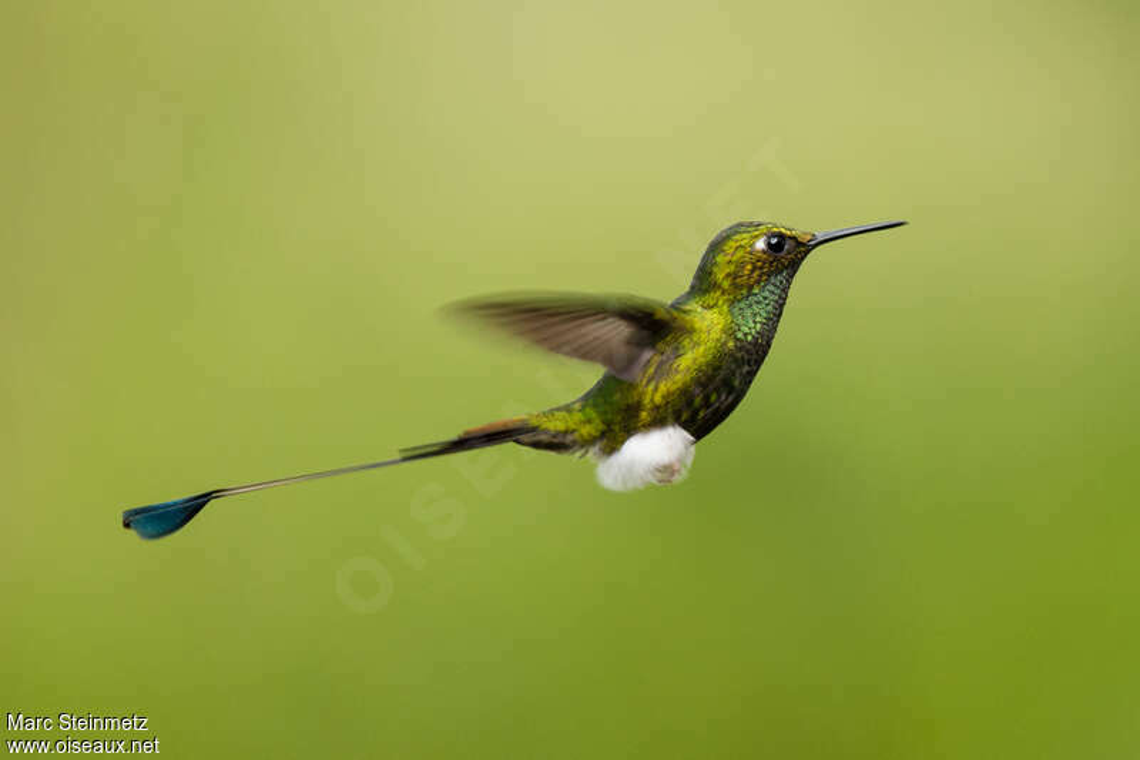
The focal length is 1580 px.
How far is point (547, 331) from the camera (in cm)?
20.6
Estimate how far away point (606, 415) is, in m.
0.235
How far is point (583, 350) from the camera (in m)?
0.213
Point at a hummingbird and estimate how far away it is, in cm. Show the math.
Position in the image: (636, 358)
Opposite edges: (140, 535), (898, 221)
Size in the image = √((898 - 140)² + (535 - 221)²) = 820 px
Real size ≈ 11.7 cm
Distance = focal length · real size / size in the image = 1580 · 11.7 / 820 = 22.5 cm
